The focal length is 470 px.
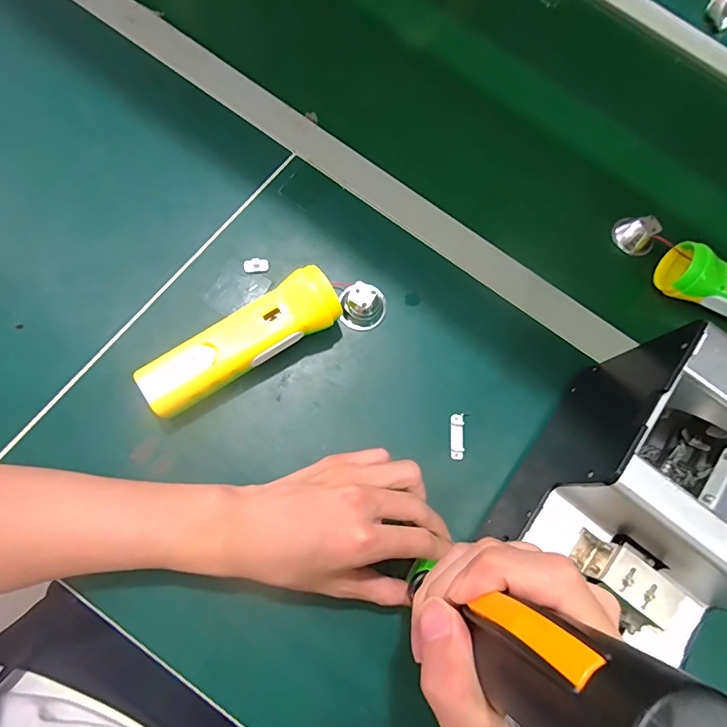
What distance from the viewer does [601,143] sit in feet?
3.424

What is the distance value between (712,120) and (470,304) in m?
0.841

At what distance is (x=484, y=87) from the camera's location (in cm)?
116.1

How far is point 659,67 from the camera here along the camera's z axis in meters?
0.899

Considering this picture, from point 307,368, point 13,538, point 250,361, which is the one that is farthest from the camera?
point 307,368

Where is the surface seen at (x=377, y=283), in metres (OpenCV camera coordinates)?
(0.013, -0.073, 0.427)

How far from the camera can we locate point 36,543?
28.3 centimetres

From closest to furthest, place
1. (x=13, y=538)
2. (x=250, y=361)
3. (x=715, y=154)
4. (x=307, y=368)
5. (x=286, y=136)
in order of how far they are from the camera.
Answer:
(x=13, y=538), (x=250, y=361), (x=307, y=368), (x=286, y=136), (x=715, y=154)

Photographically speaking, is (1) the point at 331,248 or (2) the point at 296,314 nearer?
(2) the point at 296,314

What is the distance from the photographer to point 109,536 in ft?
0.958

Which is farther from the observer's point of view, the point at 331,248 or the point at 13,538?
the point at 331,248

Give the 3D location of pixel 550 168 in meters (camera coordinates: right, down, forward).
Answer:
(0.458, -0.477, 1.138)

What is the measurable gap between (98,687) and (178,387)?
287mm

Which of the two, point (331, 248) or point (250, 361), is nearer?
point (250, 361)

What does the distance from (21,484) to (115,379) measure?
0.335 feet

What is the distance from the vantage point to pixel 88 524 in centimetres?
29.2

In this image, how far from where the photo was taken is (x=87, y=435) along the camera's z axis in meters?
0.365

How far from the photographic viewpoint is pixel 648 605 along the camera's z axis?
0.899 feet

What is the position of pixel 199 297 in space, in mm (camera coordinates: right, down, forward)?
(-142, -57, 402)

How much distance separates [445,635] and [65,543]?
24.1 cm

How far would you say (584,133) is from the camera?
3.463 ft

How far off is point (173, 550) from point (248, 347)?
149mm

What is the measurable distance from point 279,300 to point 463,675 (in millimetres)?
279
